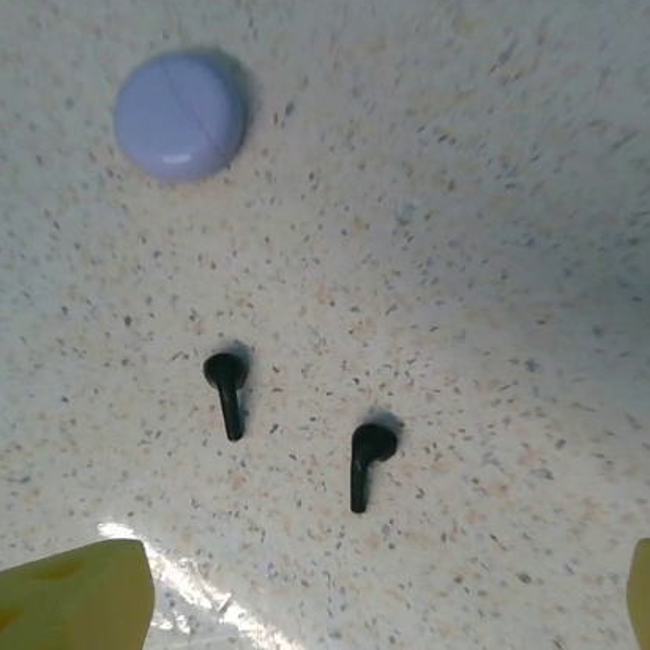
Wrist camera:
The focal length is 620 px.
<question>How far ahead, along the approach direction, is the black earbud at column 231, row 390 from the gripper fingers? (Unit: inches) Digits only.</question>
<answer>4.9</answer>
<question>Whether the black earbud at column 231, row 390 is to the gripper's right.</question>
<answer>No</answer>
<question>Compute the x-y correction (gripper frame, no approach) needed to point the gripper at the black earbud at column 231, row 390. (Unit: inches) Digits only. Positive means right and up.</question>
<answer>[-2.2, -1.7]</answer>
